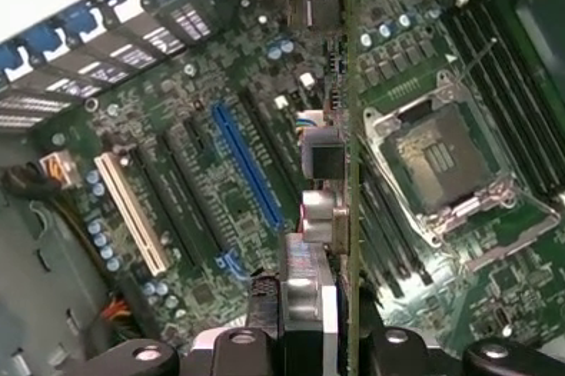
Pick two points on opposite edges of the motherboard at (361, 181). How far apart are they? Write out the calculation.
Physical span ≈ 30.6 cm
Edge pixels: (140, 289), (553, 89)
Span in pixels = √((553 - 140)² + (289 - 89)²) = 459 px
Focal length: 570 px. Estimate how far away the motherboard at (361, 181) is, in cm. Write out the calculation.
Distance = focal length · physical span / span in pixels = 570 · 30.6 / 459 = 38.0 cm
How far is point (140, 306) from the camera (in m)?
0.361
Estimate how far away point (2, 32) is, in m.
0.230
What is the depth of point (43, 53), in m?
0.271
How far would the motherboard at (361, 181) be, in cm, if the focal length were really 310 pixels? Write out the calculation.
Distance = focal length · physical span / span in pixels = 310 · 30.6 / 459 = 20.7 cm
